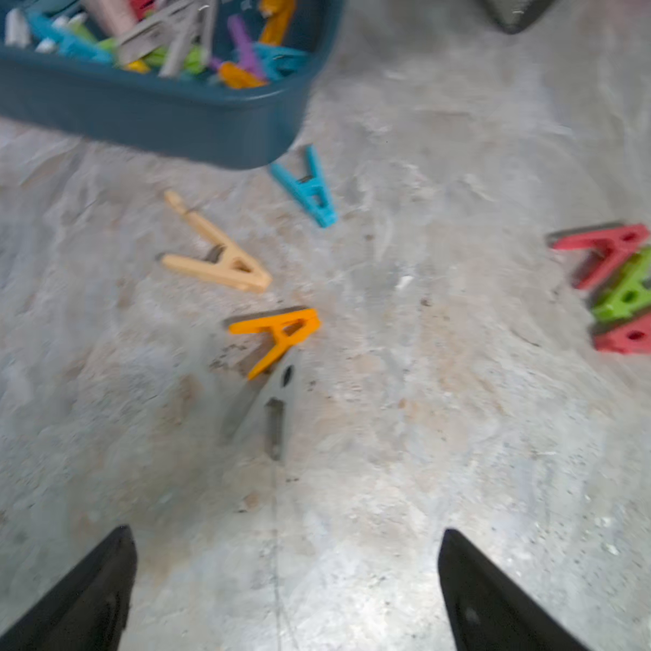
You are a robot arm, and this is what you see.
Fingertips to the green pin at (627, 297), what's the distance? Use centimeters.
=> 24.2 cm.
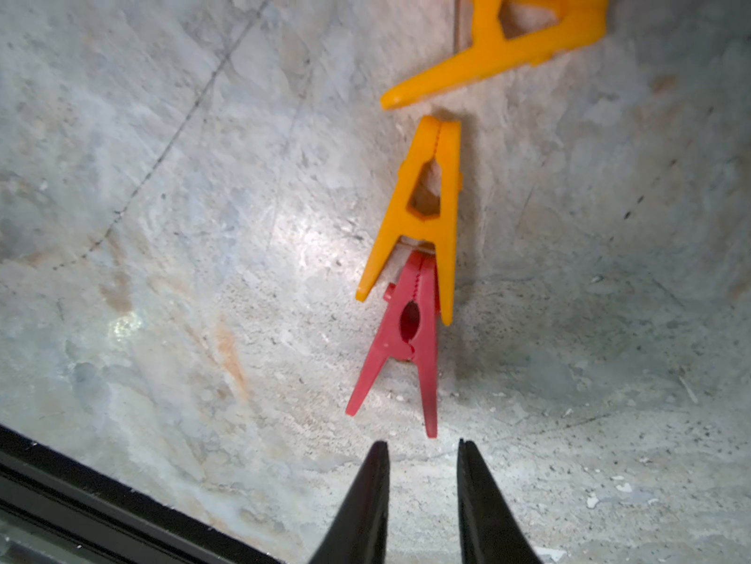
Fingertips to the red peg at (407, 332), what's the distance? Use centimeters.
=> 3.7 cm.
